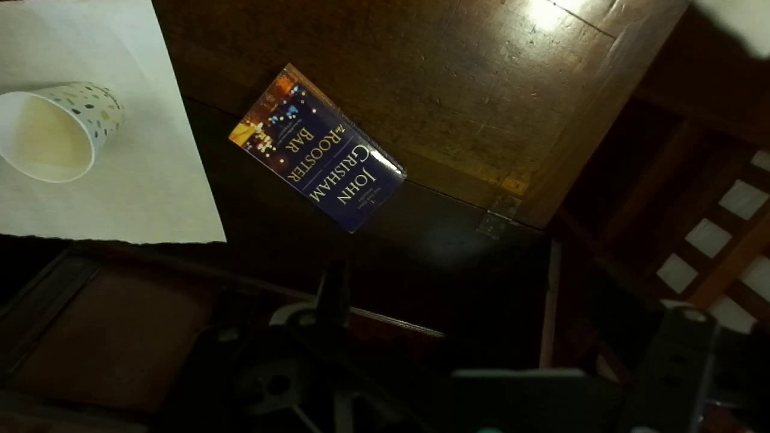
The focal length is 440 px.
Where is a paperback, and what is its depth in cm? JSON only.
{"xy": [318, 150], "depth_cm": 52.7}
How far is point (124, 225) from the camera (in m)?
0.577
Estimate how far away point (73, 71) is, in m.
0.483
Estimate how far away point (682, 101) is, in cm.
109.7
